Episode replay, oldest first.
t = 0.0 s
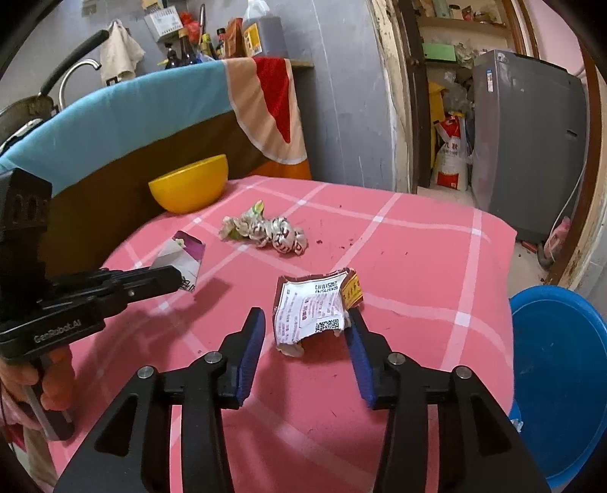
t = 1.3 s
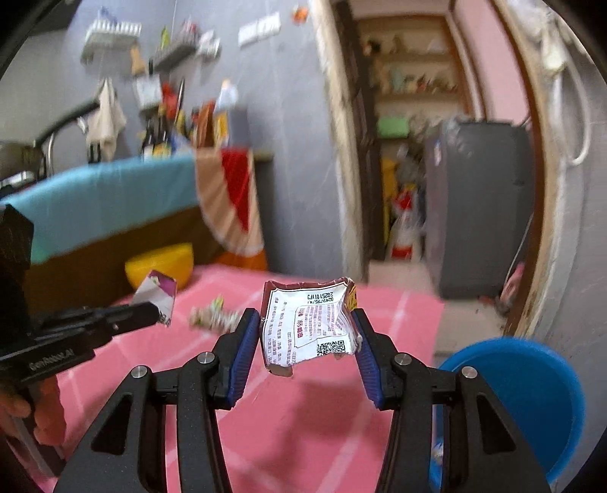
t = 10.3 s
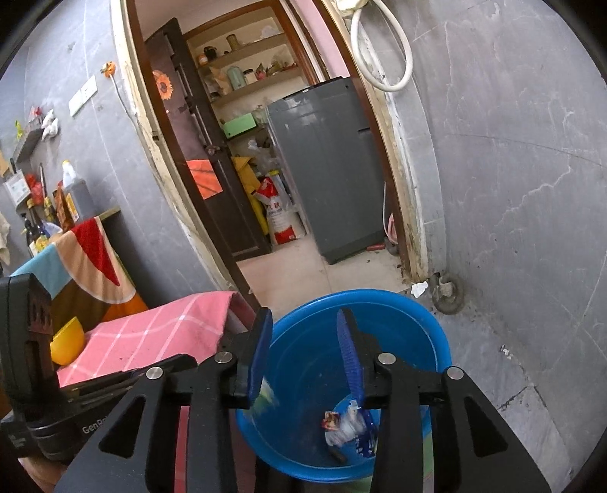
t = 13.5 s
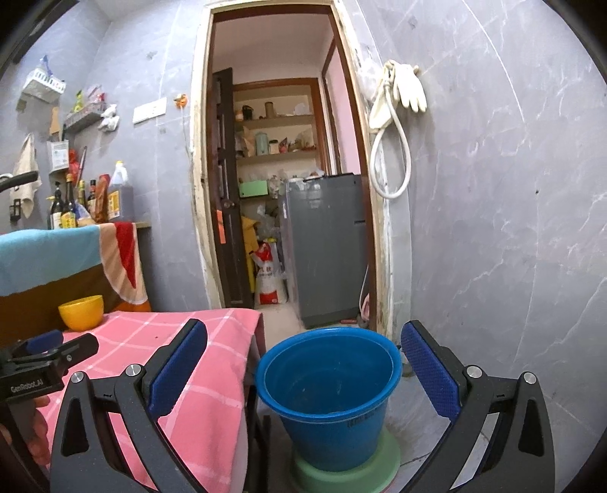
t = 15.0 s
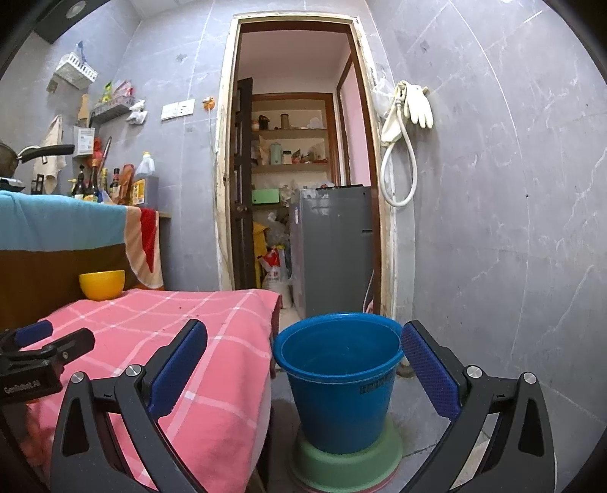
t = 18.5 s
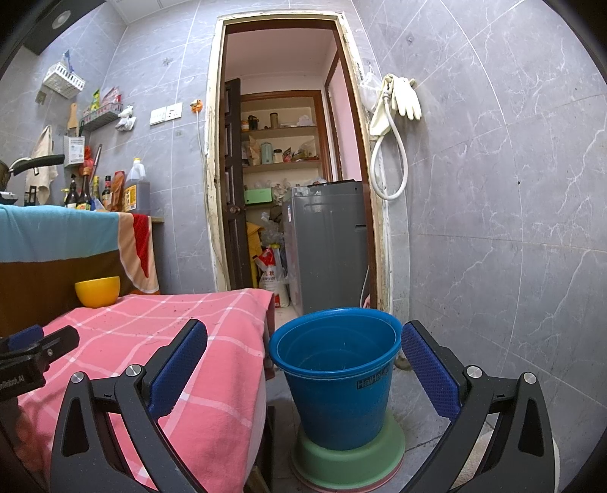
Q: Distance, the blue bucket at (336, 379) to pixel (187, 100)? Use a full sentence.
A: Between the blue bucket at (336, 379) and pixel (187, 100), the distance is 47.1 inches.
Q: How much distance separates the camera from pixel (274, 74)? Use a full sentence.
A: Seen from the camera, pixel (274, 74) lies at a depth of 77.1 inches.
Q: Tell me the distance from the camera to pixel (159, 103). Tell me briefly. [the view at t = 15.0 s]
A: Pixel (159, 103) has a depth from the camera of 32.2 inches.
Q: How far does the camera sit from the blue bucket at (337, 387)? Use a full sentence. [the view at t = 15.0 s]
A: Looking through the camera, the blue bucket at (337, 387) is about 12.7 inches away.
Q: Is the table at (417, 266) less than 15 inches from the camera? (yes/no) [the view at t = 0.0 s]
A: yes
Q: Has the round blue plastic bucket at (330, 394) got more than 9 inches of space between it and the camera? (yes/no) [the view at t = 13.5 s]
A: yes
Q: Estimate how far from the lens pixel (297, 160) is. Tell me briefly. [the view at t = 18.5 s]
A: Pixel (297, 160) has a depth from the camera of 85.4 inches.
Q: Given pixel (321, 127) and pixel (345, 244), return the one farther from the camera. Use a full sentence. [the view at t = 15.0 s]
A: Of pixel (321, 127) and pixel (345, 244), the one farther from the camera is pixel (321, 127).
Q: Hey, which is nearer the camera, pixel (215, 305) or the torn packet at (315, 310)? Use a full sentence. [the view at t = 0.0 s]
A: Of pixel (215, 305) and the torn packet at (315, 310), the lower depth value goes to the torn packet at (315, 310).
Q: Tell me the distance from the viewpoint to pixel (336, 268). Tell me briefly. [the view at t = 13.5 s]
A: The distance from the camera to pixel (336, 268) is 51.7 inches.
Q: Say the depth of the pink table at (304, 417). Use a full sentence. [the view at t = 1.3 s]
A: The z-distance from the camera to the pink table at (304, 417) is 5.8 inches.
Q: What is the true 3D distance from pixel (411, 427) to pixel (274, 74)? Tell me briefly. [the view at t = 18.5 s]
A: The distance from pixel (411, 427) to pixel (274, 74) is 115.4 inches.
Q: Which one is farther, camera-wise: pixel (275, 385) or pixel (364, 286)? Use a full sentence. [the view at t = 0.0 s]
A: Depth comparison of pixel (275, 385) and pixel (364, 286): the farther is pixel (364, 286).
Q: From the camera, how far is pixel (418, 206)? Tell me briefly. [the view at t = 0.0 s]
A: The range from the camera to pixel (418, 206) is 9.5 inches.
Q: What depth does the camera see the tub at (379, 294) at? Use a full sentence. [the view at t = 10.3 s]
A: By my estimate, the tub at (379, 294) is 12.6 inches from the camera.
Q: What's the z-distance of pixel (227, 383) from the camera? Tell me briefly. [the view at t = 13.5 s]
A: In camera coordinates, pixel (227, 383) has a depth of 10.0 inches.
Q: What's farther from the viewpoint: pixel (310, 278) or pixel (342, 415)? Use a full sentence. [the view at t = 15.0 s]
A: Between pixel (342, 415) and pixel (310, 278), the one that lies farther from the camera is pixel (310, 278).
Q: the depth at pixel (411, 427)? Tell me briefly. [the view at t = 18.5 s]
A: The z-distance from the camera to pixel (411, 427) is 21.0 inches.
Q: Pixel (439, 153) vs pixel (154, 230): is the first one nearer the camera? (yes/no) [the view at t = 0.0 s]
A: no
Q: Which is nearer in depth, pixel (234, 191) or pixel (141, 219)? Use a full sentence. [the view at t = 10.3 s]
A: The nearer to the camera, of pixel (234, 191) and pixel (141, 219), is pixel (141, 219).
